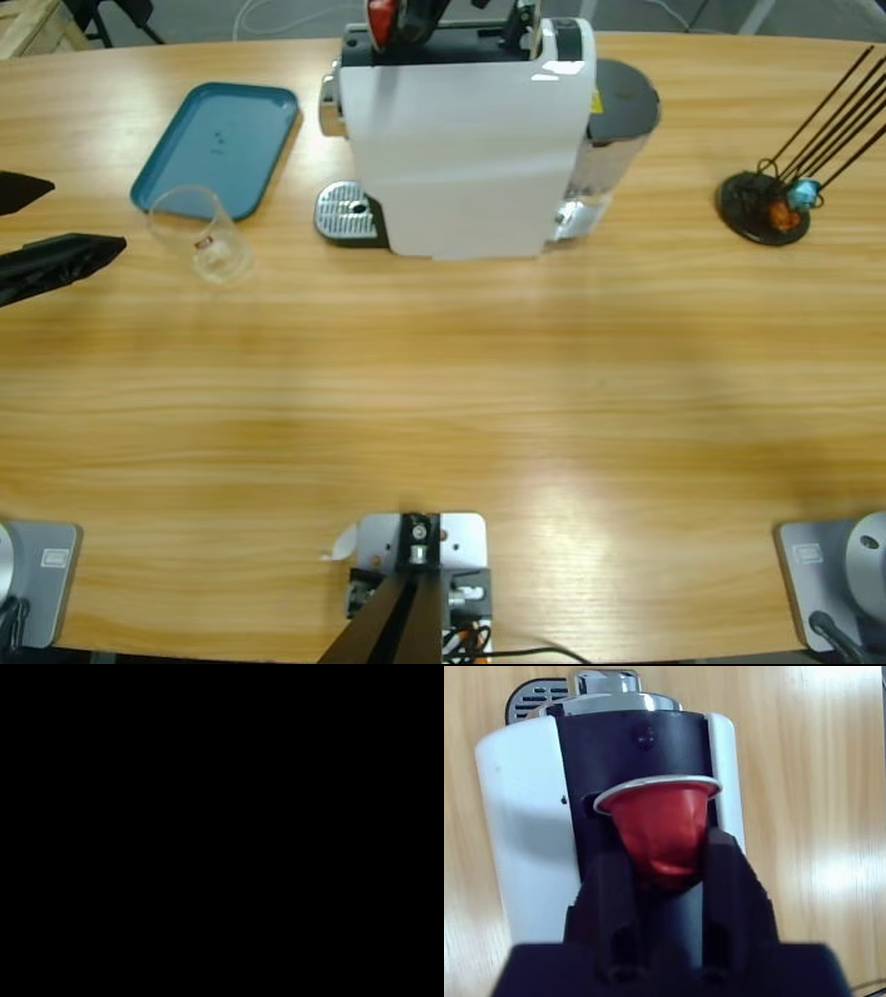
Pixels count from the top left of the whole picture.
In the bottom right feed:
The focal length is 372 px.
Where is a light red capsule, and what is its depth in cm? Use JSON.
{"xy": [661, 824], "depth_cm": 10.1}
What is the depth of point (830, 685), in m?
0.402
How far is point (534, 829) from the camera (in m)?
0.114
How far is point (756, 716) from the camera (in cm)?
37.4
